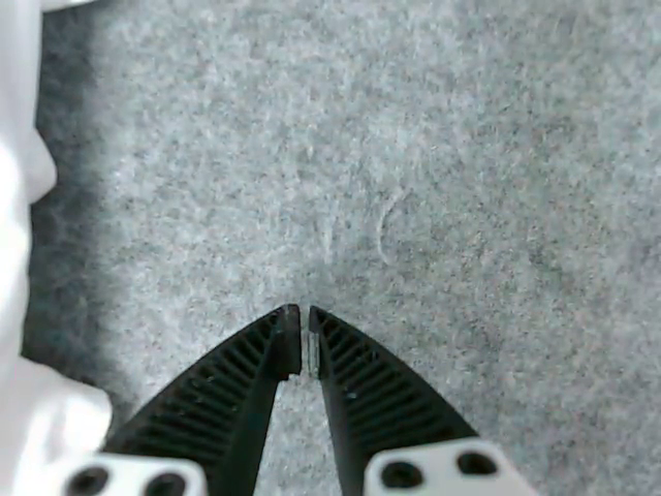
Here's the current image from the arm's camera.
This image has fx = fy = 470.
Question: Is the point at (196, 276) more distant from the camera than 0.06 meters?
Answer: Yes

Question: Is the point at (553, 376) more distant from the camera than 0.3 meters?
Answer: No

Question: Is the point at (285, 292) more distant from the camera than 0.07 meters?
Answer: Yes

